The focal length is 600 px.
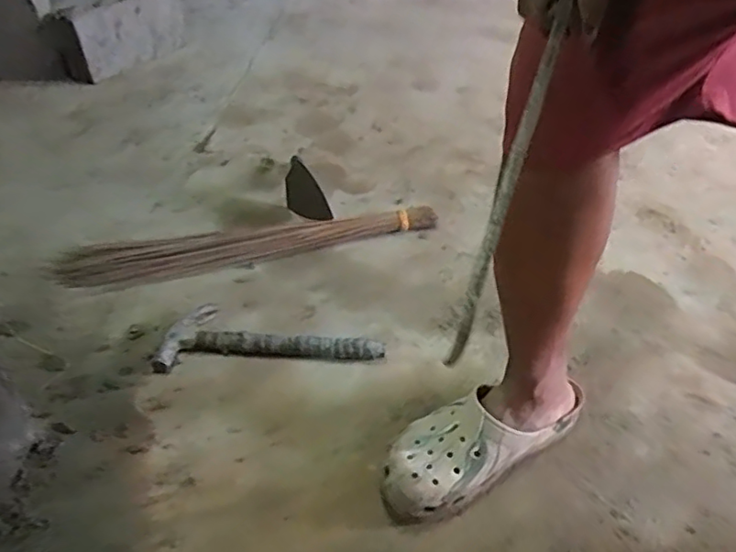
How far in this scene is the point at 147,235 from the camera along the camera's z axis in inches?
47.49

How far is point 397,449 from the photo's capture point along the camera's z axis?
735 mm

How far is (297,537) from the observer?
72.0 centimetres

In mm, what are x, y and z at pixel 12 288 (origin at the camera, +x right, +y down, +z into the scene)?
(-637, 21, 1106)

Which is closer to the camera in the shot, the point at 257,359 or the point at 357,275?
the point at 257,359

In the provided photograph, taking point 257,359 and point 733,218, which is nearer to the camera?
point 257,359

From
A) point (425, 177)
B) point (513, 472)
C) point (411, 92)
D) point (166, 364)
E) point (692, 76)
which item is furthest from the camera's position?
point (411, 92)

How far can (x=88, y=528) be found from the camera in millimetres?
725

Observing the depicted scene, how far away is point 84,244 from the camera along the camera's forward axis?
46.45 inches

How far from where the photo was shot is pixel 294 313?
1.02m

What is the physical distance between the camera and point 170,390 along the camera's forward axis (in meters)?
0.90

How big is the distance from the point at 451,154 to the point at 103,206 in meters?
0.81

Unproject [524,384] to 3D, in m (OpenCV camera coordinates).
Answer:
(0.189, 0.130, 0.722)

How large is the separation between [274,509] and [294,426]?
4.40 inches

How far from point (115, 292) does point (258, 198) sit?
0.38 m

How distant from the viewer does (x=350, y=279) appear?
42.60 inches

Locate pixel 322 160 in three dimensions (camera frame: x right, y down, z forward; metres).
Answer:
(-0.109, -0.278, 1.439)

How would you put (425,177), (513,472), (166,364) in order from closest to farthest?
(513,472) < (166,364) < (425,177)

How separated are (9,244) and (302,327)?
660 mm

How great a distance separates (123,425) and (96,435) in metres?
0.03

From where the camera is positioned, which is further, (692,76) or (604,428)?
(604,428)

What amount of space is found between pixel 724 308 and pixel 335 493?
67.9cm

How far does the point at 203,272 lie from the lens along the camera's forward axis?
110.1 cm
